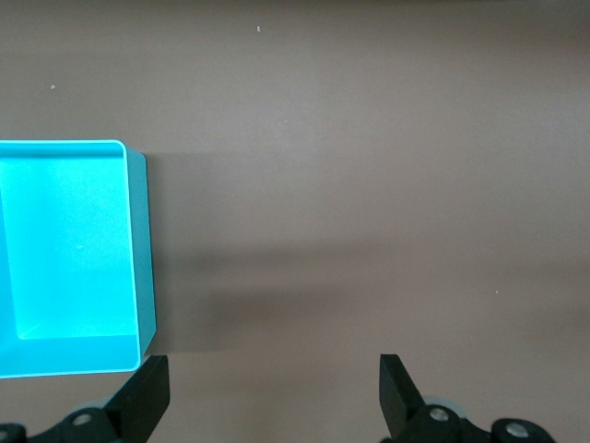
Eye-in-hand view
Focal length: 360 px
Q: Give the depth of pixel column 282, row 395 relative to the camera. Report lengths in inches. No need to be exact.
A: 25 inches
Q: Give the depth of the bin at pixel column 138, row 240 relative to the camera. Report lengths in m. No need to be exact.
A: 0.51 meters
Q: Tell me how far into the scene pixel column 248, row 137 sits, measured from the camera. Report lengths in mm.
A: 572 millimeters
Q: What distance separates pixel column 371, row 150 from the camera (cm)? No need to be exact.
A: 59 centimeters
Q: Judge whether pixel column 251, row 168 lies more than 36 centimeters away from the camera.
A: Yes
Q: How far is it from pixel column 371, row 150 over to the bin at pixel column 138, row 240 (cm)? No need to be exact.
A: 39 centimeters
